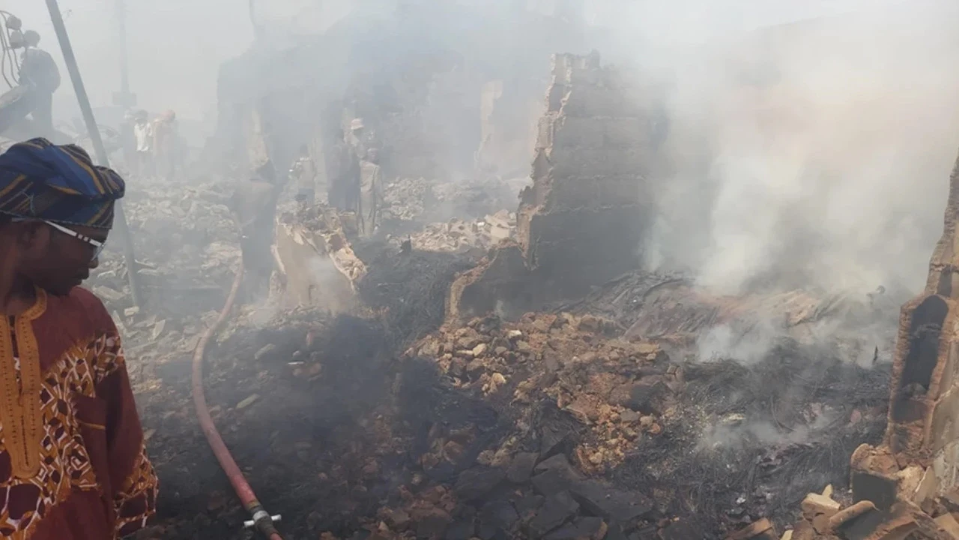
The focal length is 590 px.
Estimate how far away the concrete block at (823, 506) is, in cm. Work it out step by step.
Endpoints: (801, 502), (837, 512)
Actual size ≈ 28.6 cm
Size in pixels = sqrt((837 - 801)^2 + (512 - 502)^2) = 37 px
Distance = focal length * actual size / size in pixels = 590 * 28.6 / 37 = 456.1 cm
